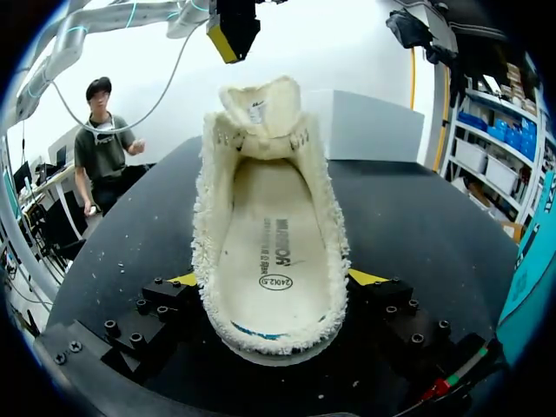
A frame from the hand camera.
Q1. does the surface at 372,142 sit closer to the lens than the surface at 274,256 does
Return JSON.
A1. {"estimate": false}

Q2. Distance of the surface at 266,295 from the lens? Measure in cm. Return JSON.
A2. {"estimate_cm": 8.0}

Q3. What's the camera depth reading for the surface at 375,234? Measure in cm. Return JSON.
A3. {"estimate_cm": 16.0}

